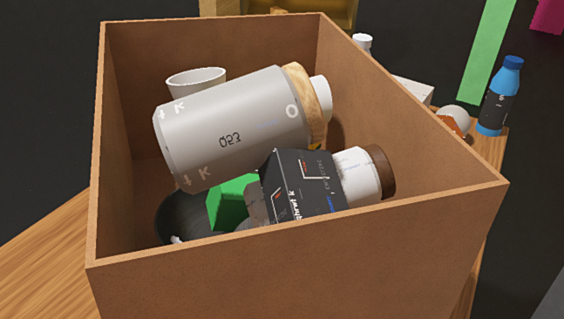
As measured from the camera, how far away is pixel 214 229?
0.49 meters

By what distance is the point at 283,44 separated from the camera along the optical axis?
0.64m

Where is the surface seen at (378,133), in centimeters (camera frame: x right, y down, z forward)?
(11.5, -3.0, 51.0)

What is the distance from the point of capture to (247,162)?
36.9cm

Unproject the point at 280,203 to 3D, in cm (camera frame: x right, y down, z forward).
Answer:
(-0.1, 3.6, 35.4)

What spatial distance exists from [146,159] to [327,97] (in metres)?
0.31

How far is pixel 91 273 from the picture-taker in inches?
10.05

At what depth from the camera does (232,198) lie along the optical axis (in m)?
0.48

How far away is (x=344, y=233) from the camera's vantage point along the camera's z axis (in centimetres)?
30.4

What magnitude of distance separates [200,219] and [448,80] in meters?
2.35

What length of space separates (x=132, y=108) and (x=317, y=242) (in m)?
0.43

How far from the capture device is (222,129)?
0.35 metres

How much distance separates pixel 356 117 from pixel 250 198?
21.8 cm

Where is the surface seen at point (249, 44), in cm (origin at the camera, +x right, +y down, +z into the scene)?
(-4.6, -16.6, 62.3)

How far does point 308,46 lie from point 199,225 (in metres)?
0.30

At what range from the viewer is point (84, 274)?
20.27 inches

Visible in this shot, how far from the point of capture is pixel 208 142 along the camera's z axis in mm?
352

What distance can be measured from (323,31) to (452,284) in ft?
1.27
